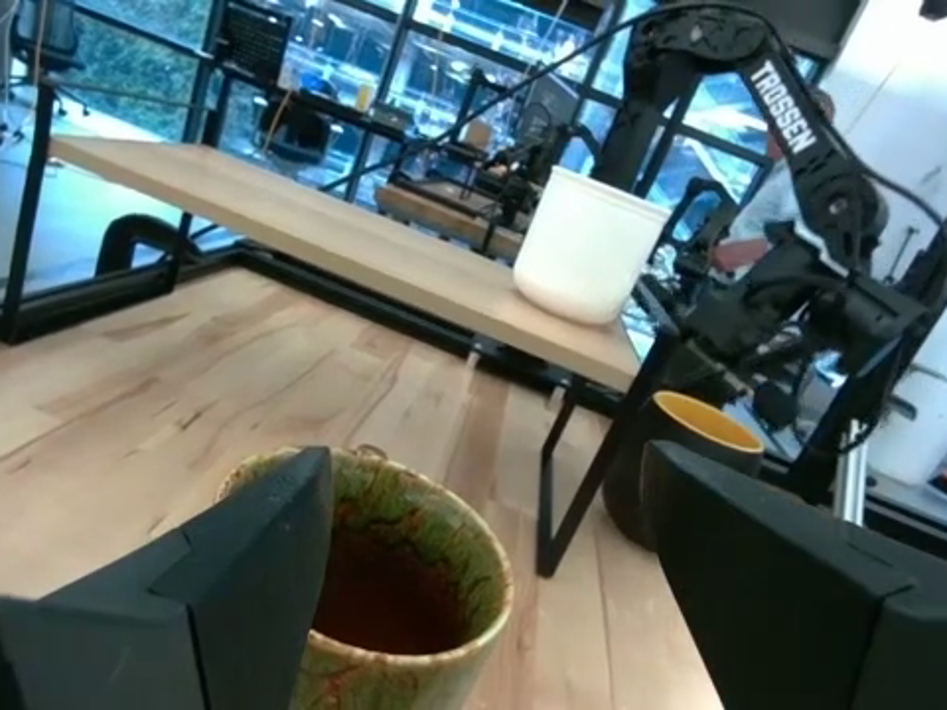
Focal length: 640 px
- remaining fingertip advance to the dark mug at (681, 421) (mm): 330
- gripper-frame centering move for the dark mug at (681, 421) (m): right: 0.176, down: 0.146
